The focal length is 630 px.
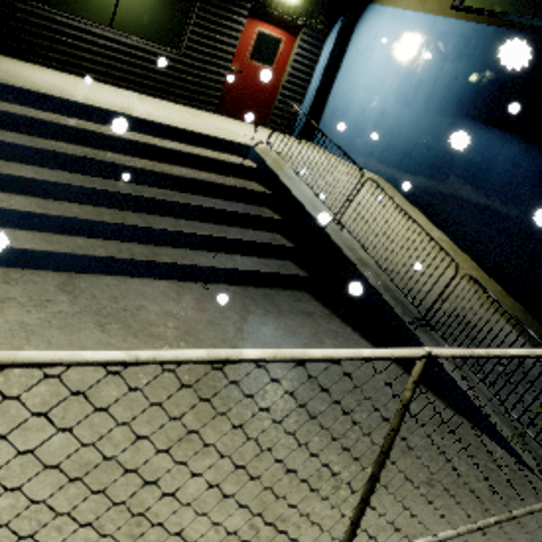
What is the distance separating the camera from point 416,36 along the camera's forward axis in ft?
41.2

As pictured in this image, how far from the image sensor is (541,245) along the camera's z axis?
10434 millimetres

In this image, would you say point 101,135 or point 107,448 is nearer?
point 107,448

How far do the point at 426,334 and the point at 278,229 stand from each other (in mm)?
2997

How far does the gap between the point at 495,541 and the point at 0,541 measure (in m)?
3.78

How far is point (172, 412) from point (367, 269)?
13.8 feet

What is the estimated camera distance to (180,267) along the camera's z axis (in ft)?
26.4

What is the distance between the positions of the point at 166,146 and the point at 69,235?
2.47 meters

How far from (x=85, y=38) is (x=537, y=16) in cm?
821

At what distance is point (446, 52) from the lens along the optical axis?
471 inches

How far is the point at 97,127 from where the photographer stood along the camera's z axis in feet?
29.3

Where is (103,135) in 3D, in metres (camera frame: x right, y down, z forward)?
(-2.37, -1.98, 8.74)

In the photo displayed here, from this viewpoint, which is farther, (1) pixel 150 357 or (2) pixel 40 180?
(2) pixel 40 180

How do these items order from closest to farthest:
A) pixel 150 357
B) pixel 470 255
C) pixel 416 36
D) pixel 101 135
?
1. pixel 150 357
2. pixel 101 135
3. pixel 470 255
4. pixel 416 36

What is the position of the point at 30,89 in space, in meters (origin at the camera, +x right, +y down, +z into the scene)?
(-3.31, -2.53, 8.37)

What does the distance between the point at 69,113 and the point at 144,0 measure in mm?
3880

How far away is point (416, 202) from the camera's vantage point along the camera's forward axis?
12.4 metres

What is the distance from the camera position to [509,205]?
10.9 m

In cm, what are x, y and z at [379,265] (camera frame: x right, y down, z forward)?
(149, -16, 878)

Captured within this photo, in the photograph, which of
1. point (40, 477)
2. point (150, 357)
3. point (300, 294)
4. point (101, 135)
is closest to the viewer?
point (150, 357)

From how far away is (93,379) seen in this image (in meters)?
5.54

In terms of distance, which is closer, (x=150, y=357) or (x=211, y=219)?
(x=150, y=357)

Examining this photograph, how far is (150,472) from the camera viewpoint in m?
4.78
